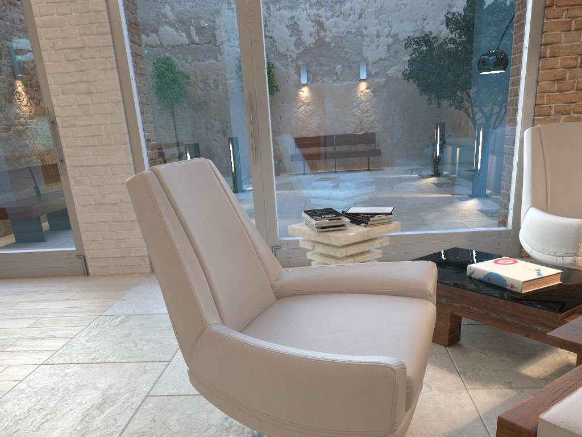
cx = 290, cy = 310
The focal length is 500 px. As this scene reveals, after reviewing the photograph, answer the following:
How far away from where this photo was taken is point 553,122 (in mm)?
3517

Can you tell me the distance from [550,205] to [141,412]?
109 inches

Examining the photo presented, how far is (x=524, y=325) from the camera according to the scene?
2107mm

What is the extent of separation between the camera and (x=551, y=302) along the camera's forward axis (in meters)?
2.03

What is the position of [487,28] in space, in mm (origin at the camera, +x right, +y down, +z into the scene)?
(1359, -1956, 3430)

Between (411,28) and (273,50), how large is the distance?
99cm

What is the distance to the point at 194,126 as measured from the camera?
3.81 meters

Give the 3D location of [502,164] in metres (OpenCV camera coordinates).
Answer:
(1.59, -1.10, 3.73)

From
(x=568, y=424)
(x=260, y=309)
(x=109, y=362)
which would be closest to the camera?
(x=568, y=424)

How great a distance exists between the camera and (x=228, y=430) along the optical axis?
1926 mm

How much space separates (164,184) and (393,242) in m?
2.63

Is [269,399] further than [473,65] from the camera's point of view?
No

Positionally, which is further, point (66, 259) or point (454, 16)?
point (66, 259)

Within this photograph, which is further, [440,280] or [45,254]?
[45,254]

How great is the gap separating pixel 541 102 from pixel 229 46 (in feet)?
7.40

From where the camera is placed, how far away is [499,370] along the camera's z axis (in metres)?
2.23

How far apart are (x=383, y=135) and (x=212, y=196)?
230 centimetres

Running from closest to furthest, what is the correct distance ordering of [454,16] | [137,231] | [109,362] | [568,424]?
[568,424] → [109,362] → [454,16] → [137,231]

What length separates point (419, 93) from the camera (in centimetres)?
361

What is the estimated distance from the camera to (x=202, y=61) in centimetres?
364

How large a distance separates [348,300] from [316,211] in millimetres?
1252

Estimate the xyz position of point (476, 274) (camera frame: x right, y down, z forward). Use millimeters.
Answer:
(885, -174, 2371)

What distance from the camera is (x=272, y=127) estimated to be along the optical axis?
377 cm
